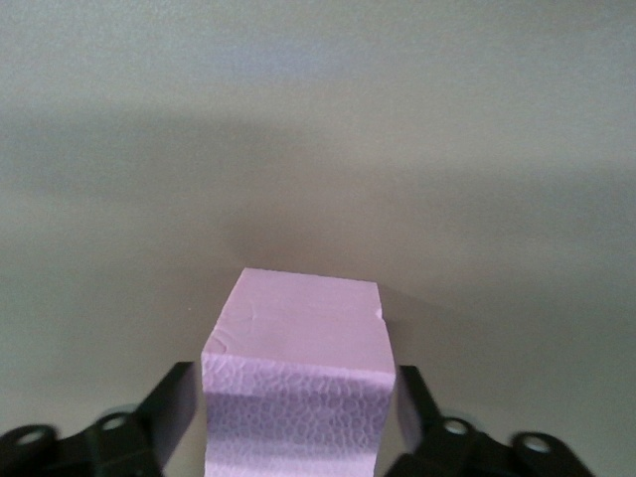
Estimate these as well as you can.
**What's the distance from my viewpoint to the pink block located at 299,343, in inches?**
4.8

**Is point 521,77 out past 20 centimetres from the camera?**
No.

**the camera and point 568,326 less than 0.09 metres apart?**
No.

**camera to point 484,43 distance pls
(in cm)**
13.1

